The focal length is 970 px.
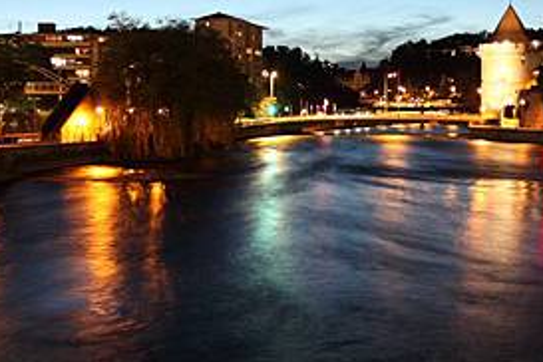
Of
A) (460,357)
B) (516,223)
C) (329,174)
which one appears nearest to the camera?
(460,357)

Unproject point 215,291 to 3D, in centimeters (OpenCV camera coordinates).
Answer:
(-144, 285, 2521)

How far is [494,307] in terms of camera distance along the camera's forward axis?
2296 centimetres

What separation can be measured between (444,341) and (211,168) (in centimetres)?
5444

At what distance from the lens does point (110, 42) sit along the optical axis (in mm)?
75029

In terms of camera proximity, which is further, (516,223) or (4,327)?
(516,223)

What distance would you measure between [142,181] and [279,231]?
2375 centimetres

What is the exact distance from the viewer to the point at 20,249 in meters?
32.2

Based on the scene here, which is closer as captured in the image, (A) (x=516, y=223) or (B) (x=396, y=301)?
(B) (x=396, y=301)

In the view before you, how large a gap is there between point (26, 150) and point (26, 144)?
6343mm

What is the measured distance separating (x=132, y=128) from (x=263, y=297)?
5282 cm

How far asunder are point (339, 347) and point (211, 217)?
75.4 feet

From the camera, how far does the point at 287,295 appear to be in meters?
24.7

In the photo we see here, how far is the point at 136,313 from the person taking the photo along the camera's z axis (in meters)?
22.4

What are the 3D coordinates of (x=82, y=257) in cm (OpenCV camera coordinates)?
(-592, 239, 3066)

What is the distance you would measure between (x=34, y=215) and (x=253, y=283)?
704 inches

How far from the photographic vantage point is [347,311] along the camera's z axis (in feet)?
73.9

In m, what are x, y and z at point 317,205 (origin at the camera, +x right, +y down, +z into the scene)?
(2.24, 1.21, 47.17)

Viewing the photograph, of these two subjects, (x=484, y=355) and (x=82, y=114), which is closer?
(x=484, y=355)

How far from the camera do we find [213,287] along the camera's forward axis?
25.8 meters

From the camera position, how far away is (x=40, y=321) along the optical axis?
21.5 metres

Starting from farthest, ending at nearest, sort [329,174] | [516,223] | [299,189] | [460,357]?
[329,174]
[299,189]
[516,223]
[460,357]

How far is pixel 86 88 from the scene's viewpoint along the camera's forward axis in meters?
78.7
